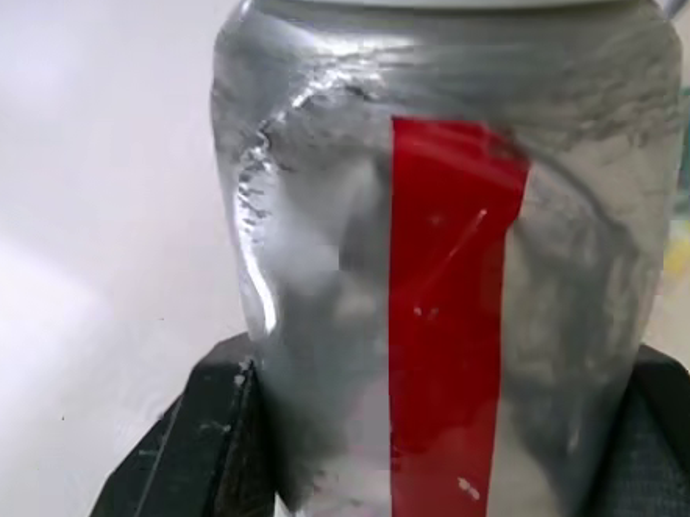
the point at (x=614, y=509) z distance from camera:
0.074 metres
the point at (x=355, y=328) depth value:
0.062 metres
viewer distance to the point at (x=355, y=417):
0.067 metres
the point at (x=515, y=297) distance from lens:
0.058 metres
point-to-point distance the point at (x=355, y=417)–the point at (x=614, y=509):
0.037 metres
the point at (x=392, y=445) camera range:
0.067 metres
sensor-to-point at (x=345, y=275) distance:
0.060 metres
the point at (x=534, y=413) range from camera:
0.064 metres
